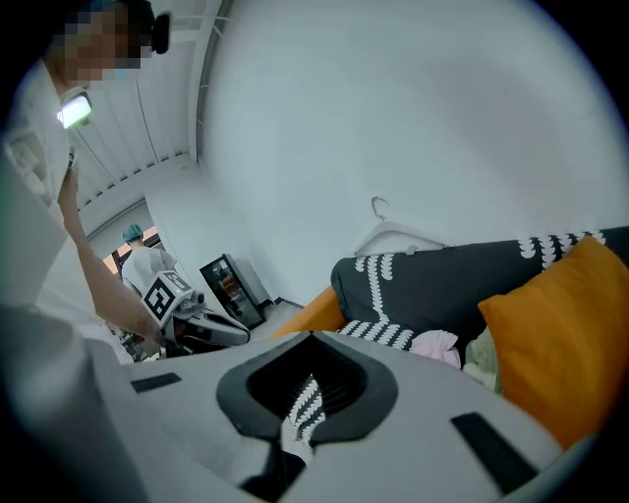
Tell me the distance from the camera to the cloth at <437, 347>.
Around 29.4 centimetres
Tell me the distance from the camera to the surface at <333, 130>.
Around 46.1 centimetres
Ranking the surface at <278, 282> and the surface at <251, 202> by distance from the camera, which comes out farther?
The surface at <278, 282>
Figure out whether the surface at <339, 220> or the surface at <191, 242> is nearer the camera.
The surface at <339, 220>
What's the camera's distance to the surface at <222, 236>?
Around 184.7 centimetres
